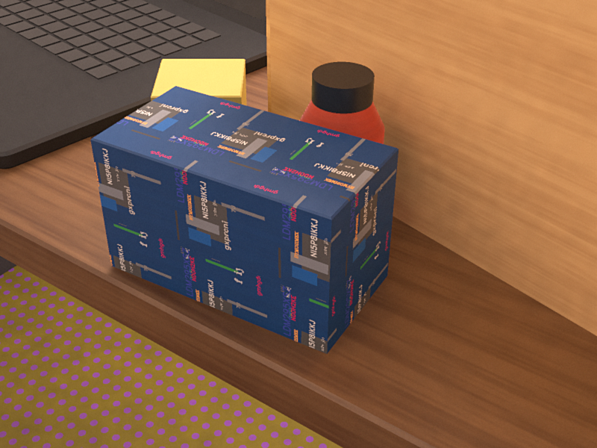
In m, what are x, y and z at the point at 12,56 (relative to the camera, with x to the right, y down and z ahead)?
(-0.210, -0.123, 0.594)

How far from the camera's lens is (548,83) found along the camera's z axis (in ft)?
1.118

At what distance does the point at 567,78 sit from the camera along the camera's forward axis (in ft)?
1.092

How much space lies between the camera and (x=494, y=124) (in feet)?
1.219

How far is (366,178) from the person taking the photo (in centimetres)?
34.3

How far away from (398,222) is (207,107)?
0.412 feet

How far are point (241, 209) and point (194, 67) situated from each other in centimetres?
17.4

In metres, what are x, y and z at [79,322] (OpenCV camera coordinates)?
(-0.433, 0.196, 1.601)

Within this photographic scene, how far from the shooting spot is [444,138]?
39.9cm

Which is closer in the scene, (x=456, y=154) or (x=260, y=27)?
(x=456, y=154)

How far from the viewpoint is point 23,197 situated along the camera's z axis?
465mm

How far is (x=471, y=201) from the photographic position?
0.402m

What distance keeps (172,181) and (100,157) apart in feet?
0.137

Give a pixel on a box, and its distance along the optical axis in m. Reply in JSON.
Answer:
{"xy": [248, 211], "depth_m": 0.341}

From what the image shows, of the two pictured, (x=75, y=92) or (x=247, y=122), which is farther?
(x=75, y=92)

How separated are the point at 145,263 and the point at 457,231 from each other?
15.9 cm

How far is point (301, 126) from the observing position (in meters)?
0.380

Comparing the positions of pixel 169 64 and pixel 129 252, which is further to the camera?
pixel 169 64
